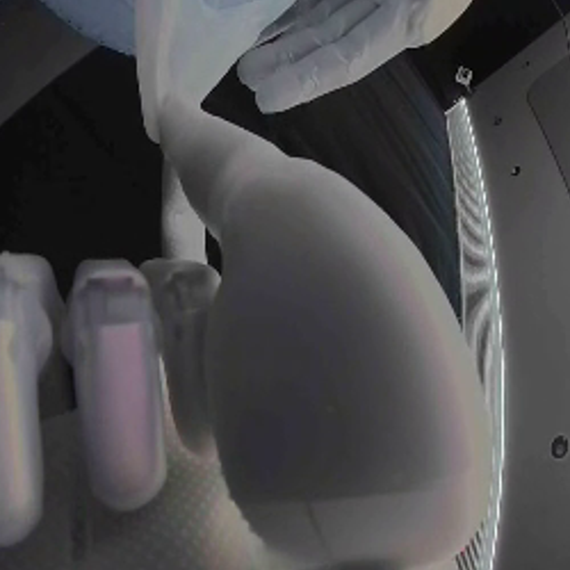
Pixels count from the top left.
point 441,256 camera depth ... 1.6 meters
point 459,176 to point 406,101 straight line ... 0.6 meters
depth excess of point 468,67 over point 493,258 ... 0.5 meters
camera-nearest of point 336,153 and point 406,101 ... point 336,153
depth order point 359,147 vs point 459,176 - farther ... point 459,176
